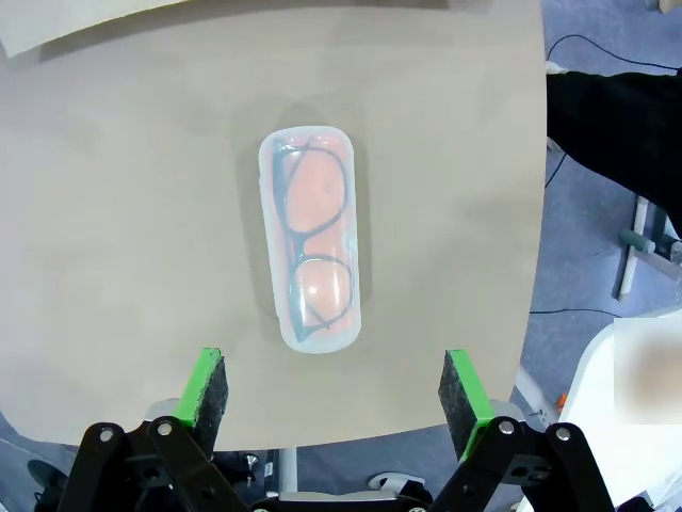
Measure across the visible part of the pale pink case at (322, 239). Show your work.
Real span: about 6.5 cm
Edges: (267, 241), (357, 238)
Span in pixels = sqrt((357 - 267)^2 + (241 - 238)^2) = 90 px
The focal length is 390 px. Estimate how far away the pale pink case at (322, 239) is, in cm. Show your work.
Depth = focal length * real span / span in pixels = 390 * 6.5 / 90 = 28.2 cm
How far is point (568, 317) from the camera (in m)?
1.41
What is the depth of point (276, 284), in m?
0.28
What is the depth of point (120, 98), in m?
0.22
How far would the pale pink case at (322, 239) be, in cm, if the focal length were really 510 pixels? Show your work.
Depth = focal length * real span / span in pixels = 510 * 6.5 / 90 = 36.8 cm
